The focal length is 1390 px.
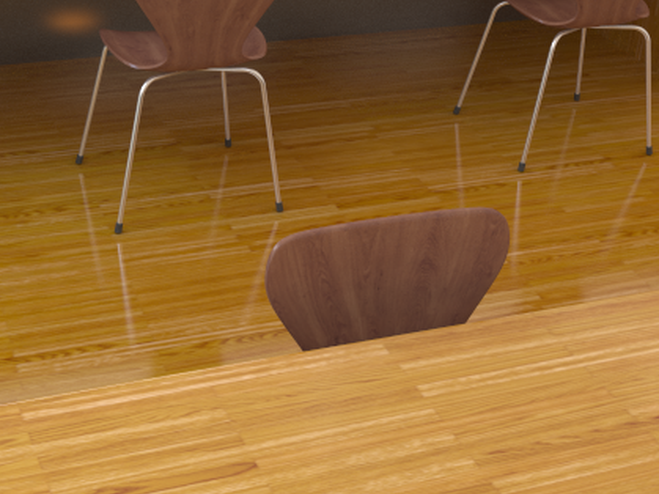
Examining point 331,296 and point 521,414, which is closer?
point 521,414

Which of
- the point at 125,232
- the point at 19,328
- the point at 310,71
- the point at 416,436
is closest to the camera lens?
the point at 416,436

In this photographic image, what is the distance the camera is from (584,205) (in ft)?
11.8

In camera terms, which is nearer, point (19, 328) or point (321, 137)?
point (19, 328)

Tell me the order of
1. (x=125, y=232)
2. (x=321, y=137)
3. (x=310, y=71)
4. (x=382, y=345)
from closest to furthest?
(x=382, y=345)
(x=125, y=232)
(x=321, y=137)
(x=310, y=71)

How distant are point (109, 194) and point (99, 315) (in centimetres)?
53

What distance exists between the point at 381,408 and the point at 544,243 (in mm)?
1707

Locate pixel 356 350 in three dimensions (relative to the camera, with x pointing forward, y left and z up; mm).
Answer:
(1881, -35, -137)

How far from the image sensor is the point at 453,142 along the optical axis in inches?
151

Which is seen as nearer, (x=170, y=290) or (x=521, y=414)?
(x=521, y=414)

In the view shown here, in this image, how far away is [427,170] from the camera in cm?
368

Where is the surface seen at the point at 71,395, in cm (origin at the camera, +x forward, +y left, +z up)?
(173, 32, -18)

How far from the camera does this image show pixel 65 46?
160 inches

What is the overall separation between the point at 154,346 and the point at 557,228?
112cm

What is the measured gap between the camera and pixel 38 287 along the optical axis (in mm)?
3031

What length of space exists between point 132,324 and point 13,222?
0.50m

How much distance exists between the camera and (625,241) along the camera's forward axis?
3.45m

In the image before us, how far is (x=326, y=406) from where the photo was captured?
1.77 meters

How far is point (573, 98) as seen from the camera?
4176 millimetres

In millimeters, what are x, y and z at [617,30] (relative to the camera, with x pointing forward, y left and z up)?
(4562, -938, 707)

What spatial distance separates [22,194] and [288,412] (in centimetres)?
180

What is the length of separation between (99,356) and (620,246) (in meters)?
1.33

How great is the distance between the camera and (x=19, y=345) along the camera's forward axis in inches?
112
